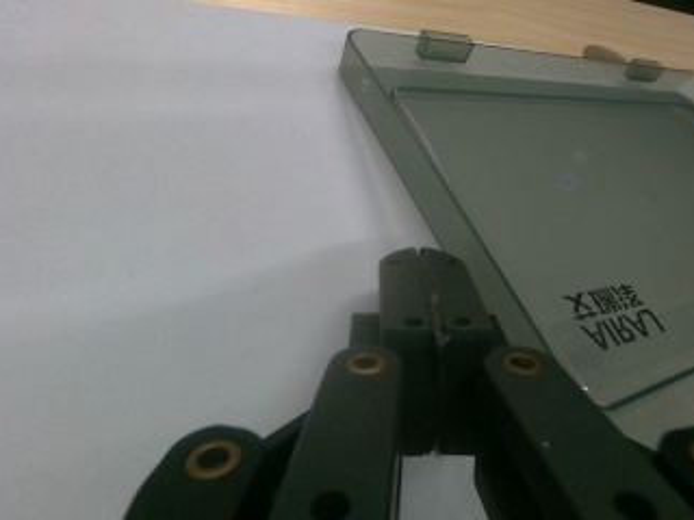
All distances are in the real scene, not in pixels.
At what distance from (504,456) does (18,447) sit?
0.077m

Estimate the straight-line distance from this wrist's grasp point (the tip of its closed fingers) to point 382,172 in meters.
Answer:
0.034

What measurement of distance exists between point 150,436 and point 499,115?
0.149 meters

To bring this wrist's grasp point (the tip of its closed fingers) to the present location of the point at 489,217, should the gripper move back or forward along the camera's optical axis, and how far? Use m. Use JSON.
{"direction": "forward", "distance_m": 0.019}

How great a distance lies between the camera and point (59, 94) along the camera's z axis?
11.4 cm

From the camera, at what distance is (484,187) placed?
14.0cm

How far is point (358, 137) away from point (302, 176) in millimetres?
22

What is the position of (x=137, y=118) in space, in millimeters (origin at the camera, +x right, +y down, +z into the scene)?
(-51, -35, 117)

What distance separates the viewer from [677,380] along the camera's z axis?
0.395 ft

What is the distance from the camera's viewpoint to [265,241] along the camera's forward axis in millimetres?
112

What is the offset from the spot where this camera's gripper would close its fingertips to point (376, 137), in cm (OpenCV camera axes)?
(-0.7, -4.3, 2.3)

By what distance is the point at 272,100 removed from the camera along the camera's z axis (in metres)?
0.135

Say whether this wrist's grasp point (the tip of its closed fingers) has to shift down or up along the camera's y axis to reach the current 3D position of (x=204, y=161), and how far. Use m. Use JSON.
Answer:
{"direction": "up", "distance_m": 0.032}

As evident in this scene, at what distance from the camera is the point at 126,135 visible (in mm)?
114

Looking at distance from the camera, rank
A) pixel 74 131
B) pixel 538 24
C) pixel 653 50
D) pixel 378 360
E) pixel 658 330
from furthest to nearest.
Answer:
1. pixel 653 50
2. pixel 538 24
3. pixel 658 330
4. pixel 74 131
5. pixel 378 360

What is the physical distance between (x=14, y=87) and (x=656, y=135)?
23.1 centimetres

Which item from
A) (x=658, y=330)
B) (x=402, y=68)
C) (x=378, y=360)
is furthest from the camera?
(x=402, y=68)

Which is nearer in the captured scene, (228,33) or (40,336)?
(40,336)

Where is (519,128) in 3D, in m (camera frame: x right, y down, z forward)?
(0.063, -0.048, 0.168)

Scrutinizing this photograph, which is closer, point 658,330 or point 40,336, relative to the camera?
point 40,336

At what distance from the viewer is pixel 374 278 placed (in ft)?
0.380

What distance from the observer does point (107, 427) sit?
84mm

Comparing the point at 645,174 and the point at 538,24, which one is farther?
the point at 538,24

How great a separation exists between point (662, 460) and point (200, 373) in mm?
77

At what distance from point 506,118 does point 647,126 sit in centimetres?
8.3

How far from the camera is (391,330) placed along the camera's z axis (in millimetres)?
75

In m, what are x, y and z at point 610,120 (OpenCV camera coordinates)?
(0.112, -0.059, 0.193)
